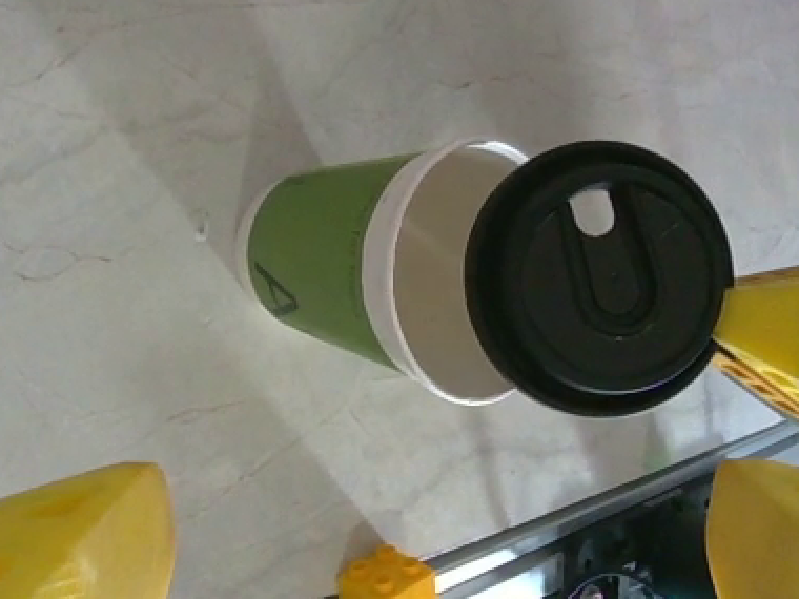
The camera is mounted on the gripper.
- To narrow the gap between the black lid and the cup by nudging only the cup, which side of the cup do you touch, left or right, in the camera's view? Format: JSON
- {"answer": "left"}
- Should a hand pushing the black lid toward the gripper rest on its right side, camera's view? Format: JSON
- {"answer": "yes"}
